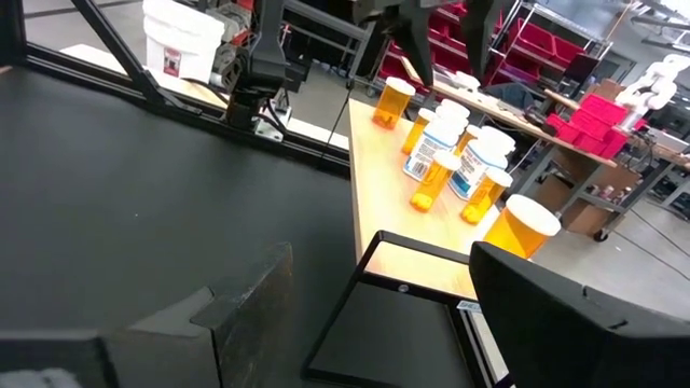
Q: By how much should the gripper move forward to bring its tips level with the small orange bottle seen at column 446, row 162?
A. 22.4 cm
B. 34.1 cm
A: A. 22.4 cm
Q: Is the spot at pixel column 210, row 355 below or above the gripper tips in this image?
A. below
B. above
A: A. below
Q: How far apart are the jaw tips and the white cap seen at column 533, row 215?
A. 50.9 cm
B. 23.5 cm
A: B. 23.5 cm
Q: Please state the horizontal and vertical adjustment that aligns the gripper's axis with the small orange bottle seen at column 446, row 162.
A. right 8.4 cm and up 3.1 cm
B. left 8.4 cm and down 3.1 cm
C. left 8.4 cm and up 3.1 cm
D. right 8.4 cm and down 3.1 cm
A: D. right 8.4 cm and down 3.1 cm
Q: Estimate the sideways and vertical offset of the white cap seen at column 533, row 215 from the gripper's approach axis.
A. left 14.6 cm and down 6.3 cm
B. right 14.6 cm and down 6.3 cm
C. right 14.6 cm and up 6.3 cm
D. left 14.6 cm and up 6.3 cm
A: B. right 14.6 cm and down 6.3 cm
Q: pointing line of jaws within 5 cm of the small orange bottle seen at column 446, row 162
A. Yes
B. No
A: B. No
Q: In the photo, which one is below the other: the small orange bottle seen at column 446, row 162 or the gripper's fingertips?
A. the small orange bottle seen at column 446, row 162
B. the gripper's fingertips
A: B. the gripper's fingertips
